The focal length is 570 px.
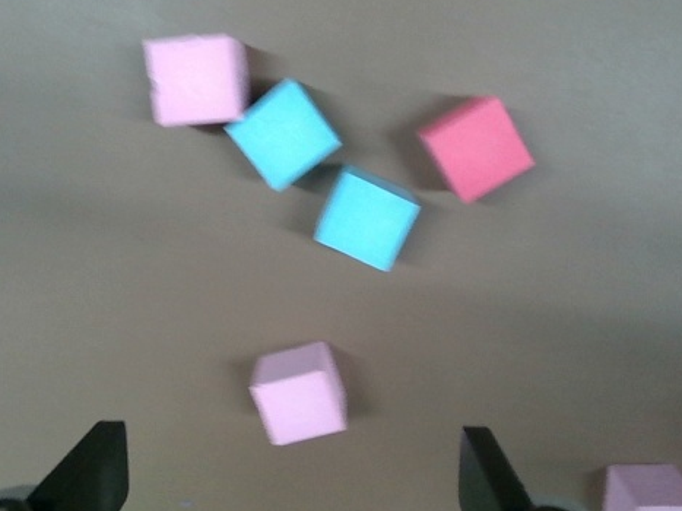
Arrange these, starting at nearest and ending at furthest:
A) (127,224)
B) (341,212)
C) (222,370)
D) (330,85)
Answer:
1. (341,212)
2. (330,85)
3. (127,224)
4. (222,370)

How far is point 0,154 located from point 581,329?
545 millimetres

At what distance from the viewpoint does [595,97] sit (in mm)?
469

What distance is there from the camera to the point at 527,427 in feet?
1.824

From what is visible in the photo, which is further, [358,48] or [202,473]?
[202,473]

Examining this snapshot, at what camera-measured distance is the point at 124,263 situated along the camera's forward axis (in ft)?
1.680

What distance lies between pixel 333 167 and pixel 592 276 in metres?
0.252

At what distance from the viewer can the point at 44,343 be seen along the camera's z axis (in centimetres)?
53.5

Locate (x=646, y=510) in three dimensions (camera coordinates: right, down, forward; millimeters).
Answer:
(272, 227, 511)

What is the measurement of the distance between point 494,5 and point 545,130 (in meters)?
0.111

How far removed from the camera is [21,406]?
55.4 cm

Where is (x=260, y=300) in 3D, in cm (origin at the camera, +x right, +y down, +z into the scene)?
(-7.4, 4.1, 52.1)

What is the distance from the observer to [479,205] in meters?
0.495

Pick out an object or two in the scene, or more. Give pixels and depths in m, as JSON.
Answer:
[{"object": "pink block", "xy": [295, 393], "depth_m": 0.483}]

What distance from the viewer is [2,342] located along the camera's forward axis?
53.5cm

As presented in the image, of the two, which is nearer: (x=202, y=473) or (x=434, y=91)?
(x=434, y=91)

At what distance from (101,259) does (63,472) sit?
42.3 centimetres

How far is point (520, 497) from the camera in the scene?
11.9 cm
